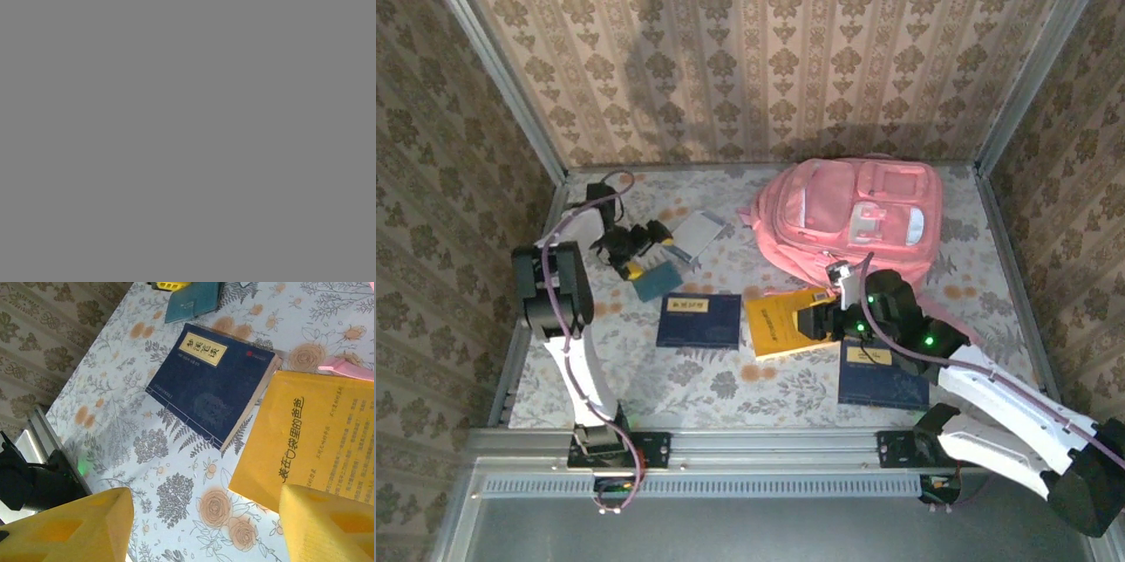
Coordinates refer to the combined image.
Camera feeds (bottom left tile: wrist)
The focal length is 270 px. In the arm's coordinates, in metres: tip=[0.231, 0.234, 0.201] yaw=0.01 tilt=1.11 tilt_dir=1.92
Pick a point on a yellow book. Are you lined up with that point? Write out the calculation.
Yellow book: at (347, 438)
Going straight down, the gripper lands at: (329, 536)
Gap right in the image: about 0.036 m
Gap up in the image: about 0.073 m
Image right, in the arm's axes = (cos(yaw), sin(yaw)) = (cos(0.01), sin(0.01)) = (1.000, 0.010)
Image up, in the arm's axes = (-sin(yaw), cos(yaw)) = (-0.010, 1.000)
Move = gap right * image right + gap up * image up = 0.036 * (1.000, 0.010) + 0.073 * (-0.010, 1.000) = (0.035, 0.073) m
Goal = tip + move = (0.231, 0.234) + (0.035, 0.073) = (0.266, 0.307) m
Length of the move = sqrt(0.035^2 + 0.073^2) = 0.081 m
Lined up (within 0.02 m)? 0.081 >= 0.02, so no
